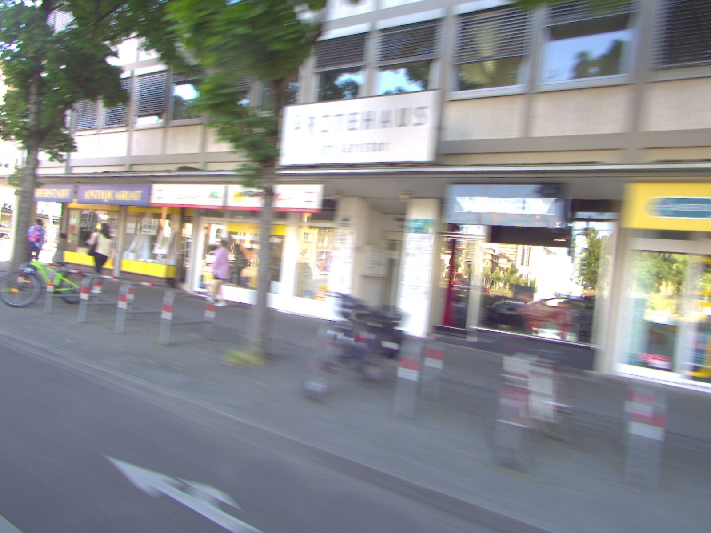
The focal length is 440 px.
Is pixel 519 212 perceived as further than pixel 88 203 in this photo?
No

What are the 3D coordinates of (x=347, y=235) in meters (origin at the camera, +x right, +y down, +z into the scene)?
(-0.20, -0.71, 10.46)

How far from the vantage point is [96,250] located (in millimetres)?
10890

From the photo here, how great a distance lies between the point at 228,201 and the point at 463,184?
546 centimetres

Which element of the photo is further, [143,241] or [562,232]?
[143,241]

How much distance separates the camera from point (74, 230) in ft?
52.5

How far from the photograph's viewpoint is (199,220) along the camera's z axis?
12960 mm

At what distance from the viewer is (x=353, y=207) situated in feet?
34.2

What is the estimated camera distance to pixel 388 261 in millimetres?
12921

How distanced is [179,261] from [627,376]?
12.2 meters

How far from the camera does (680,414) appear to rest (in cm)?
572

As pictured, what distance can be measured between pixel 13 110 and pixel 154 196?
4.09m

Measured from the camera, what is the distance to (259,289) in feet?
20.0

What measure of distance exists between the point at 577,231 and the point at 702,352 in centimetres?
298

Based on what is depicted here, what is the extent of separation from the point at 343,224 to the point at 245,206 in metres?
2.31

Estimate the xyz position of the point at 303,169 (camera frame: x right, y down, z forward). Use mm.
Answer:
(-1054, -1882, 8835)

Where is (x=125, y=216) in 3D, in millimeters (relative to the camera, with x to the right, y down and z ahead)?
(-7710, -1594, 14573)

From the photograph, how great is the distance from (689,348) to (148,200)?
12.3 meters

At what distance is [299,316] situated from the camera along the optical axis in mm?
10718

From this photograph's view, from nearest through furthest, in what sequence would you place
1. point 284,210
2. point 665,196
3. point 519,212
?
point 665,196
point 519,212
point 284,210

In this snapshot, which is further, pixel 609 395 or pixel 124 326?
pixel 124 326

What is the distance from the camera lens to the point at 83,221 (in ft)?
55.7

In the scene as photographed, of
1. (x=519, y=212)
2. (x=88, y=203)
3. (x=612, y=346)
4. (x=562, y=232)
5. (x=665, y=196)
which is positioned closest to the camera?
(x=665, y=196)
